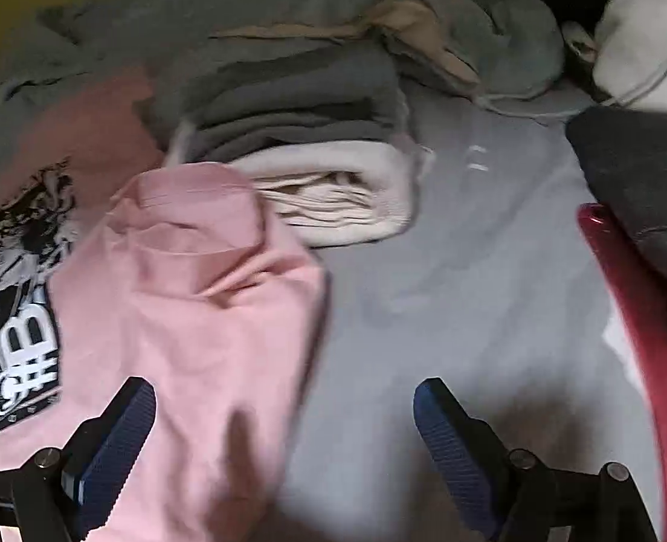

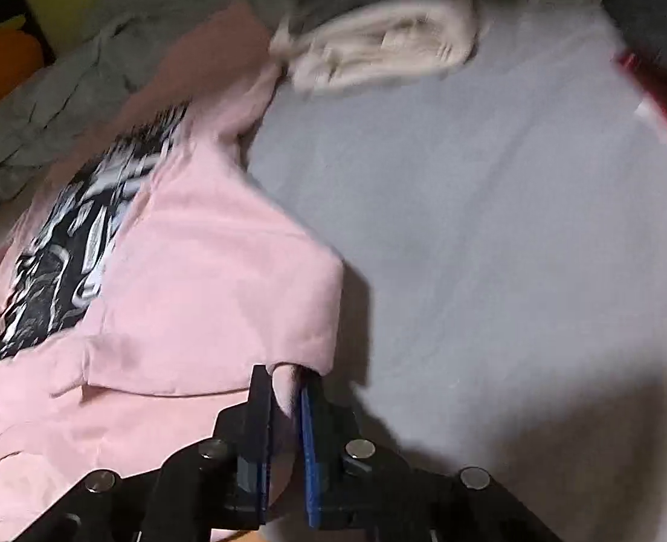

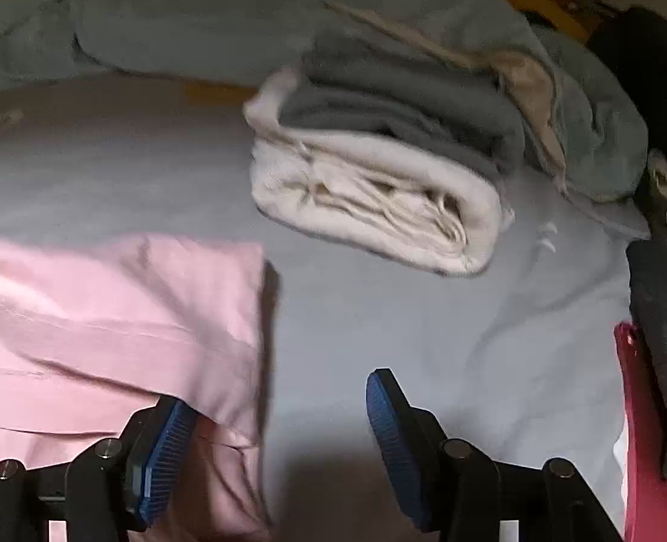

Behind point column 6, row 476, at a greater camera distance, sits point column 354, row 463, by 8.2cm.
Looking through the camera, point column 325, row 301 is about 18.2cm away.
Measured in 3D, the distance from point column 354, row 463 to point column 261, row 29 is 41.0cm.
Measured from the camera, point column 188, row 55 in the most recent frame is 34.2cm away.
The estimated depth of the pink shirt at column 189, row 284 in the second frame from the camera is 17.1cm.
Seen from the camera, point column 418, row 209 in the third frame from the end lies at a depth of 23.0cm.
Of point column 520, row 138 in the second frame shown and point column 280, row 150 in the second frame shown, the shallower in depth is point column 520, row 138 in the second frame shown.
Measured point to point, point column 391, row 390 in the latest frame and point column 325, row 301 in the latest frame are 8.4cm apart.
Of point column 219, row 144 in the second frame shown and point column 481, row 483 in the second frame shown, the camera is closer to point column 481, row 483 in the second frame shown.
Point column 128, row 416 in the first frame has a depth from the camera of 8.4cm.
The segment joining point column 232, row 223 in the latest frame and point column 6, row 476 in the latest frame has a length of 18.1cm.
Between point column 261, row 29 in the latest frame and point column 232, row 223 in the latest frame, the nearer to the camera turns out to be point column 232, row 223 in the latest frame.
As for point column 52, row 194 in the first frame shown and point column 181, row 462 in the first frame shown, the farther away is point column 52, row 194 in the first frame shown.
